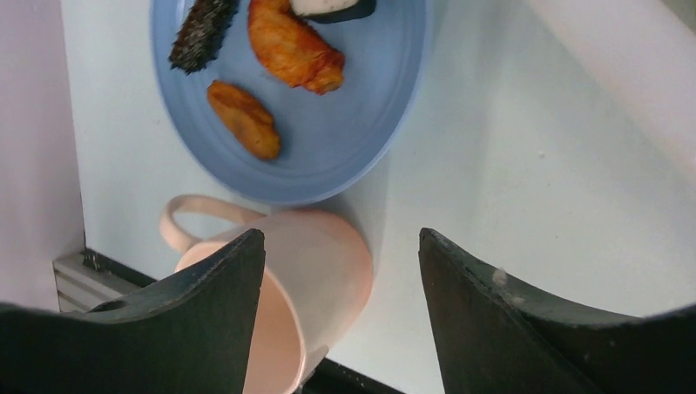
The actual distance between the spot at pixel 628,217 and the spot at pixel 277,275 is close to 0.164 m.
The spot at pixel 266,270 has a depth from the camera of 0.168 m.
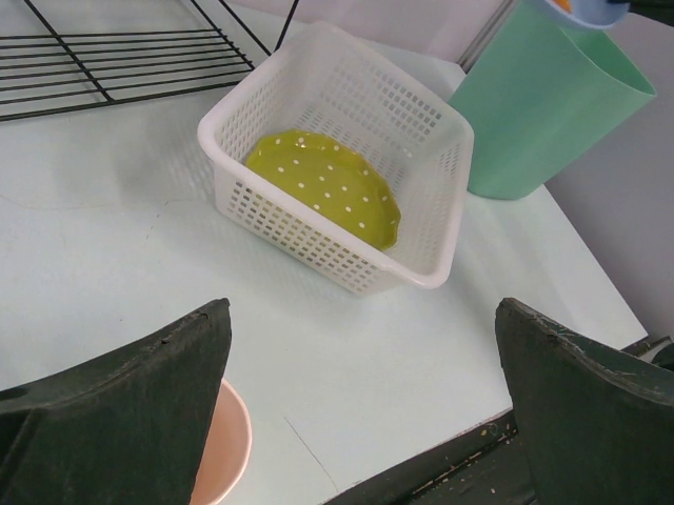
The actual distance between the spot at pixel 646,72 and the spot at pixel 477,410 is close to 0.688 m.
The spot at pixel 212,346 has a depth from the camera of 0.133 m.
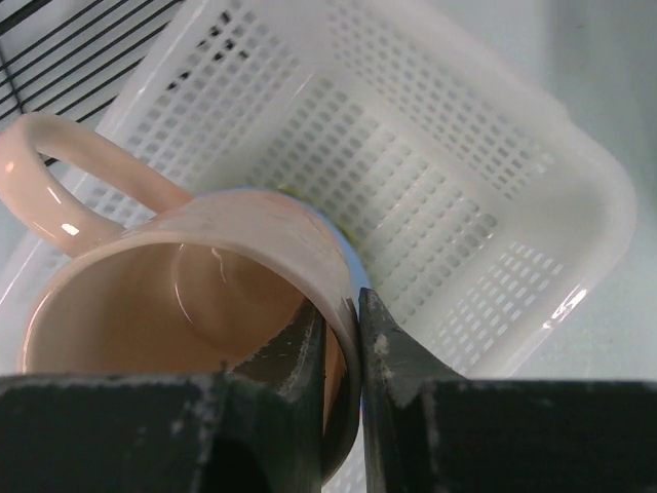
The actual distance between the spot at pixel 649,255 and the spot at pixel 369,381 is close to 0.281 m.
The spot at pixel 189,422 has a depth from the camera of 0.033 m.
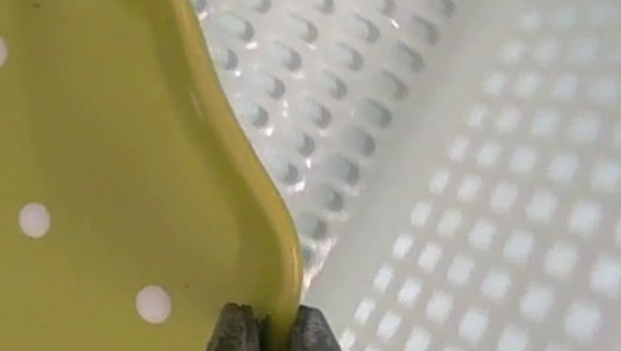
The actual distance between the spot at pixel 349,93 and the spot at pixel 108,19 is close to 0.088 m.
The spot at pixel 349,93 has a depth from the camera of 0.235 m.
